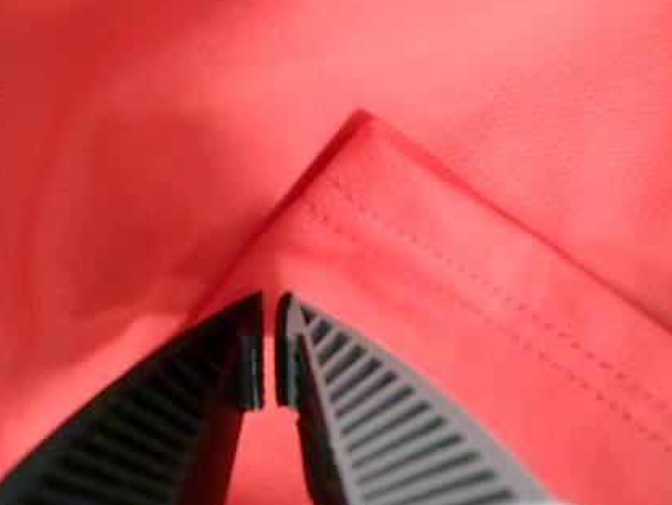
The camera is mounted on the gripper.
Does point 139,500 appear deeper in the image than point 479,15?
no
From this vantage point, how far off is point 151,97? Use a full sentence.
Point 151,97 appears at a camera distance of 11.8 cm.
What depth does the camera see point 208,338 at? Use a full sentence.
Point 208,338 sits 11.6 cm from the camera.
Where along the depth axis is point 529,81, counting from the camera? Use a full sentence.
The estimated depth of point 529,81 from the camera is 12.6 cm.
